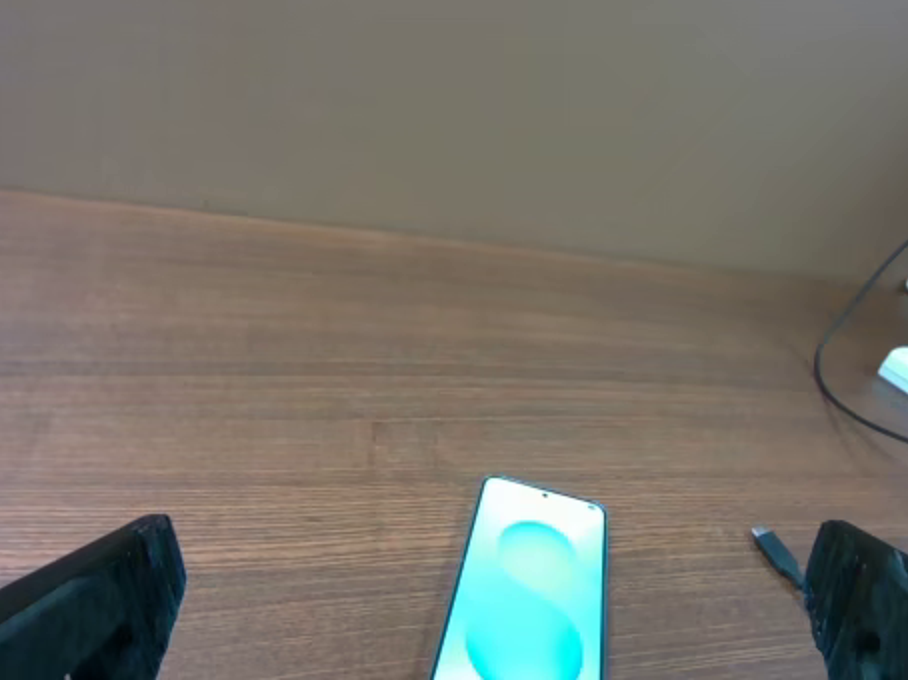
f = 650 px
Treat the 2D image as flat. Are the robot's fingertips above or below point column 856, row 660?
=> above
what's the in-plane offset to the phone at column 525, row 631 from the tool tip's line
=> 0.9 centimetres to the right, 16.8 centimetres down
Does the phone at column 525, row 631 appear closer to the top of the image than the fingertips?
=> no
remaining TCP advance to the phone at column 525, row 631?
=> 11.9 centimetres
